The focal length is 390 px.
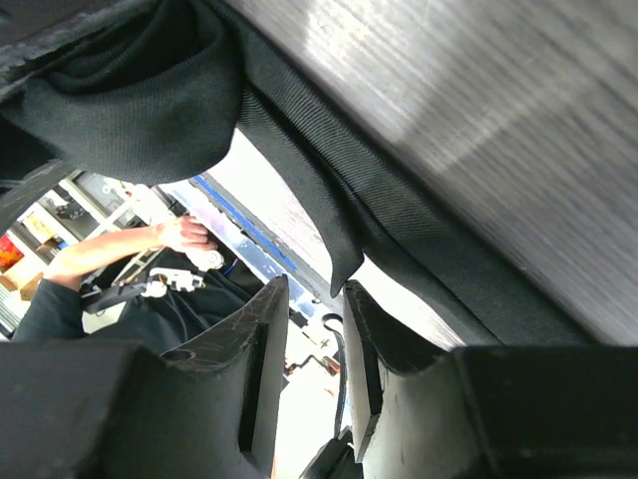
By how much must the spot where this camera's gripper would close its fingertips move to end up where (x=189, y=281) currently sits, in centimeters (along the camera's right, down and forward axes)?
(-30.5, 8.3, 77.0)

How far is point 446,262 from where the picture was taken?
0.113 metres

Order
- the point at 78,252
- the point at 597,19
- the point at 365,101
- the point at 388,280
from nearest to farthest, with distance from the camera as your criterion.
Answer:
the point at 597,19, the point at 365,101, the point at 388,280, the point at 78,252

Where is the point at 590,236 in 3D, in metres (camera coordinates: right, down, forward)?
(0.048, -0.001, 0.069)

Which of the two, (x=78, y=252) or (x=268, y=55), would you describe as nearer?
(x=268, y=55)

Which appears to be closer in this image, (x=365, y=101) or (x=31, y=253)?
(x=365, y=101)

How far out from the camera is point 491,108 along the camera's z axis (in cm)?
6.3

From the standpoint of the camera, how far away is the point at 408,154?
0.090m

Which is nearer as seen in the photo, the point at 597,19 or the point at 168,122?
the point at 597,19

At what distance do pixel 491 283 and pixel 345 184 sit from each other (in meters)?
0.051

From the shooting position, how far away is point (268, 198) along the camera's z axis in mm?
220

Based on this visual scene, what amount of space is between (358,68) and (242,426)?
0.235 feet

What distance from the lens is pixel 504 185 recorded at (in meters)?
0.075

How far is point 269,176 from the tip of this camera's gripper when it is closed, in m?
0.061

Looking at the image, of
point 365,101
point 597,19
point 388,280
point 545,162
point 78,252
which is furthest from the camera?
point 78,252

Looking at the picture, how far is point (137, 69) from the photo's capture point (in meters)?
0.090

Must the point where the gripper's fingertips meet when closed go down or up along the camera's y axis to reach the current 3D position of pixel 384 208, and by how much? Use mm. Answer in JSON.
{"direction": "up", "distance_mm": 27}

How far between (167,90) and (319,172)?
0.163 feet

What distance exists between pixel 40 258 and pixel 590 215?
4103 millimetres

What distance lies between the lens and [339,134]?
0.101m

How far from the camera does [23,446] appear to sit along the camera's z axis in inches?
1.18

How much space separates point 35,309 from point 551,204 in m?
1.036

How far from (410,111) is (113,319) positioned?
101.8cm

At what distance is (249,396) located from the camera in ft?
0.239

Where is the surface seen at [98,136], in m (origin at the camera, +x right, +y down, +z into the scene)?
(-0.054, -0.025, 0.094)

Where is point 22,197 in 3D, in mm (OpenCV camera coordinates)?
(-94, -13, 122)

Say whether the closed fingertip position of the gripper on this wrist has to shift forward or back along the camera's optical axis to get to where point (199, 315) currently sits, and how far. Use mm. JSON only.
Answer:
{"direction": "forward", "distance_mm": 774}
